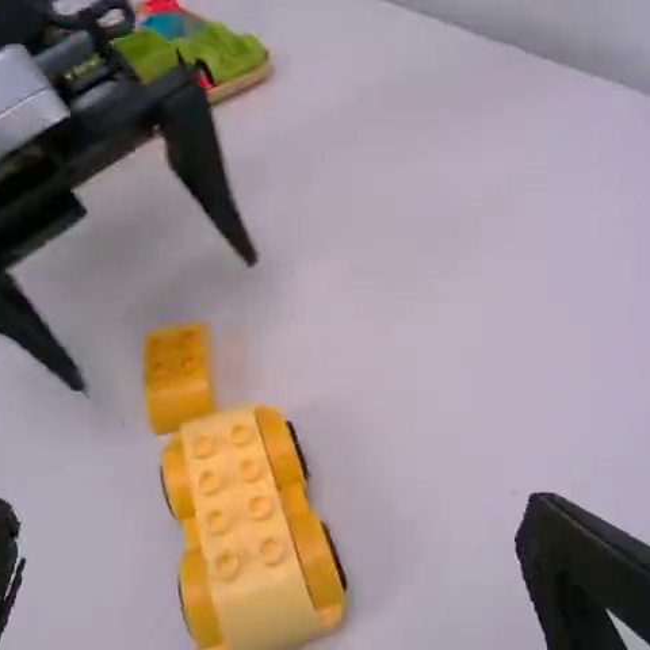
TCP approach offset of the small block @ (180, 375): 15.6 cm
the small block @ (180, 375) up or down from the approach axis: Down
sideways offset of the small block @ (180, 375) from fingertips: Left by 4.4 cm
